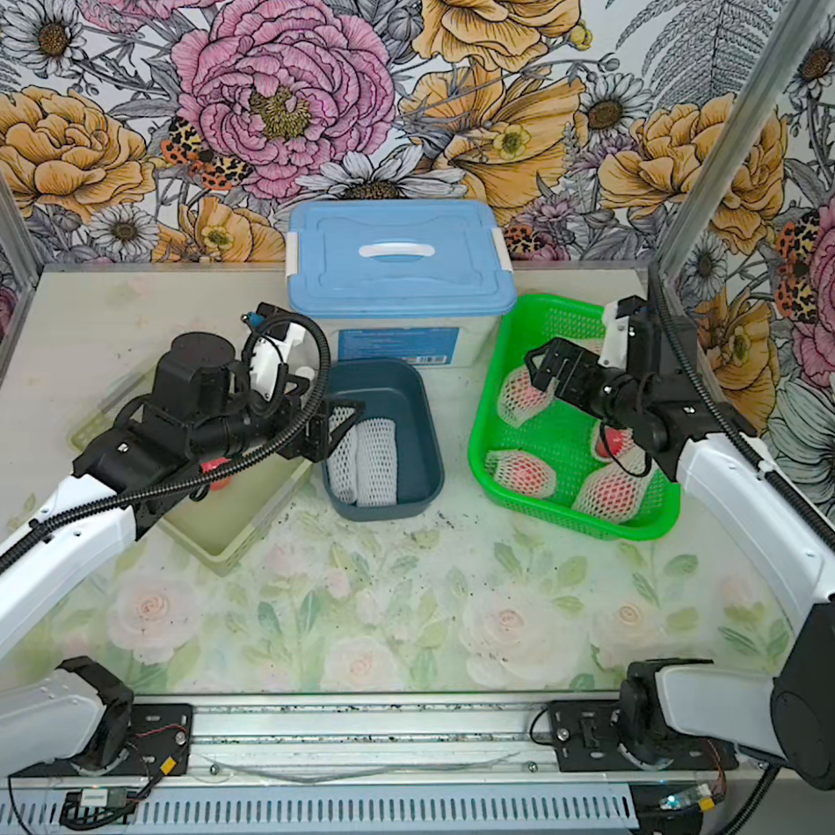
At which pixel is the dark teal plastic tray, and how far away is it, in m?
(395, 391), 1.046 m
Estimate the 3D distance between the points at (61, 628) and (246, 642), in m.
0.235
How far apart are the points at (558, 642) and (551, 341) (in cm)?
37.3
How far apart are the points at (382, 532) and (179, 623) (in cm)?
28.8
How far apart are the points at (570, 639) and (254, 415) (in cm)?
51.3
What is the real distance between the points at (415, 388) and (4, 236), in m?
0.772
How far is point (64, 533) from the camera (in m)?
0.494
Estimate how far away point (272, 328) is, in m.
0.632
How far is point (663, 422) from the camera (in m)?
0.621
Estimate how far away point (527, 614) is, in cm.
85.0
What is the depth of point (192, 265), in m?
1.274
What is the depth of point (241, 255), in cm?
126.7
